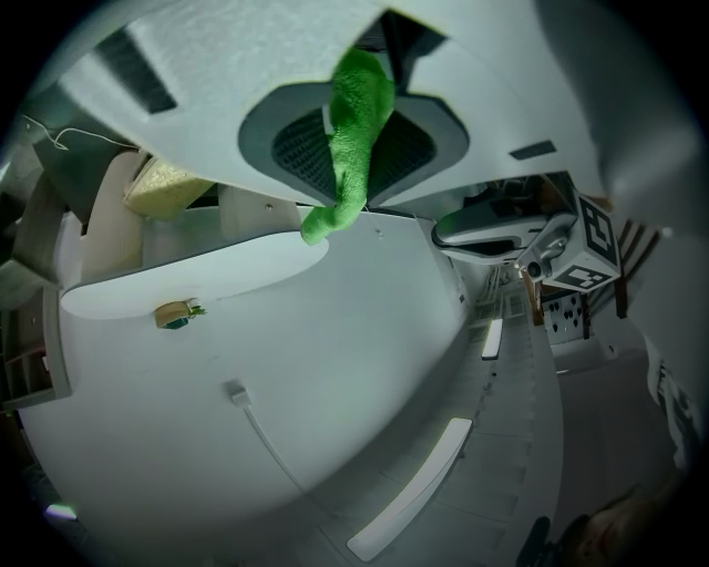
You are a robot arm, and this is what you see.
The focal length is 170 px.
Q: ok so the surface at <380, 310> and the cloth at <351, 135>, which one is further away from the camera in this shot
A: surface at <380, 310>
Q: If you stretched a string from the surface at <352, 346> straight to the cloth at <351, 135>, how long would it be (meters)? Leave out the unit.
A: 1.33
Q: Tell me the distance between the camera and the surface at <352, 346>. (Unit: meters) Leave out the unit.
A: 1.29
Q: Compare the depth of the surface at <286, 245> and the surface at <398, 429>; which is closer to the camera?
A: surface at <286, 245>
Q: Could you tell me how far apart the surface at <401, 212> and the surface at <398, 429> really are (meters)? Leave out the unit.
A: 2.85
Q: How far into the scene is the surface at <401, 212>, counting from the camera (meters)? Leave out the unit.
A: 2.45
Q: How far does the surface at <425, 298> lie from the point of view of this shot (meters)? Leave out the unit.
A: 2.15
